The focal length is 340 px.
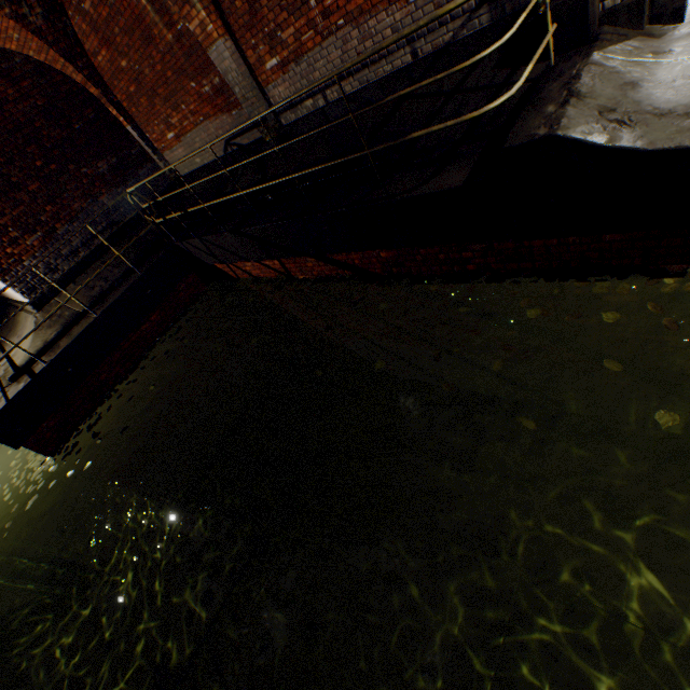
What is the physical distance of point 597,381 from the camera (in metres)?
4.77

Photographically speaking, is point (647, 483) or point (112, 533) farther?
point (112, 533)

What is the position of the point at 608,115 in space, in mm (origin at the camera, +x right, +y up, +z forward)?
(2130, 1851, 2787)

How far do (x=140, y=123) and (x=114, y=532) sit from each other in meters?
11.5

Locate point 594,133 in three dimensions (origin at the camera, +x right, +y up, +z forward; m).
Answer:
(1.94, 1.65, 2.68)

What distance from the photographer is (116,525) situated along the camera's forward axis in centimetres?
1036

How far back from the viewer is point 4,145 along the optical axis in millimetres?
7406

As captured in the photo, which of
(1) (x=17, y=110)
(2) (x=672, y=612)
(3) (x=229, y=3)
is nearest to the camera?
(2) (x=672, y=612)

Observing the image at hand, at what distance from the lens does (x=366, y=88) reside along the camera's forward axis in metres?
5.34

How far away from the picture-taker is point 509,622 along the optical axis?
5102 mm

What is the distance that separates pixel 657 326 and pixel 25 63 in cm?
1245

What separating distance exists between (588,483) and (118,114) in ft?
42.0

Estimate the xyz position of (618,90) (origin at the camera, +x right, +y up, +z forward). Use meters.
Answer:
(2.35, 2.19, 2.97)

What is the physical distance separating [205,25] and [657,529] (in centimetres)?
1025

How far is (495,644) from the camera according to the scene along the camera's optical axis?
503cm

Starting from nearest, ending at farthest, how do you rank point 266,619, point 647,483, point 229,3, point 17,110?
point 647,483 < point 229,3 < point 266,619 < point 17,110

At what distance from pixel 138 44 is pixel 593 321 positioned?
9567 mm

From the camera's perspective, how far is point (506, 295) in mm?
3844

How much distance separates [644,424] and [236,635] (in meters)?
8.24

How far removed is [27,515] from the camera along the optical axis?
42.2 ft

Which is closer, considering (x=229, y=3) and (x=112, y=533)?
(x=229, y=3)

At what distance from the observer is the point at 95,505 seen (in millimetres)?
11625

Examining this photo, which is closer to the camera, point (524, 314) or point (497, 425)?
point (524, 314)
